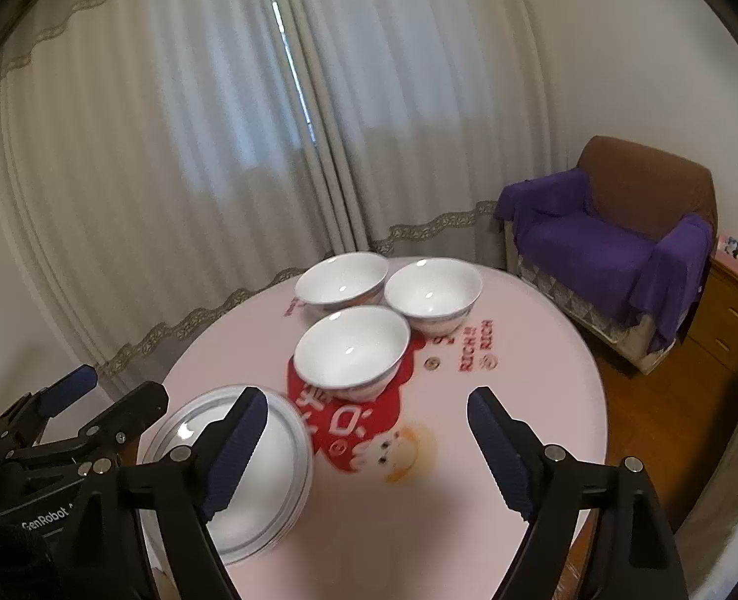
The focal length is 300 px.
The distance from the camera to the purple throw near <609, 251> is 899 mm.
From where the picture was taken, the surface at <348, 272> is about 432 mm away.
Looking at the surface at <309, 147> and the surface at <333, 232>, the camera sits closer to the surface at <309, 147>.
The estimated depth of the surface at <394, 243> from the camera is 1254 mm.
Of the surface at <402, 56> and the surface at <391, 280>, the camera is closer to the surface at <391, 280>.
